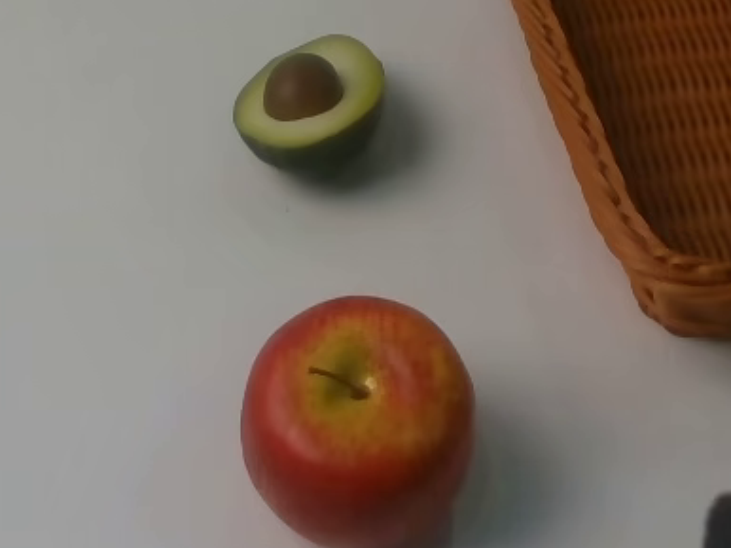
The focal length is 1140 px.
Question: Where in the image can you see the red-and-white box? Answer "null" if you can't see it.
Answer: null

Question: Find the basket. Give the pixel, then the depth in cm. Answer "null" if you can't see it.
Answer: (673, 88), 53cm

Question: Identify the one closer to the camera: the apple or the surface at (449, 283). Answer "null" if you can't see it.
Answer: apple

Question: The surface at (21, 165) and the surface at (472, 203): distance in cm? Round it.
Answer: 20

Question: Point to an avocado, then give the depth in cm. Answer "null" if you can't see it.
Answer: (311, 99), 48cm

